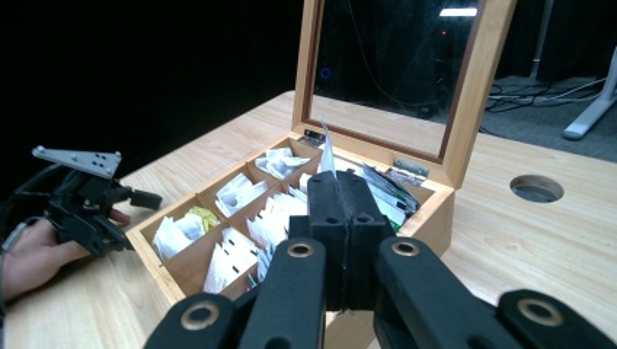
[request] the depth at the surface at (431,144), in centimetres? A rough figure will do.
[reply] around 30 cm
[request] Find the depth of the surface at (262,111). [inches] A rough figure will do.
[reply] around 27 in
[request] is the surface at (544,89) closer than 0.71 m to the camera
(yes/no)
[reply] no
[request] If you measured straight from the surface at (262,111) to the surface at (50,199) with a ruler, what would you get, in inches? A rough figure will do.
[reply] around 17 in
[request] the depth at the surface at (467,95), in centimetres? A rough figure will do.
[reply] around 26 cm
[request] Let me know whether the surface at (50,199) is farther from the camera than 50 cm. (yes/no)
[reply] no
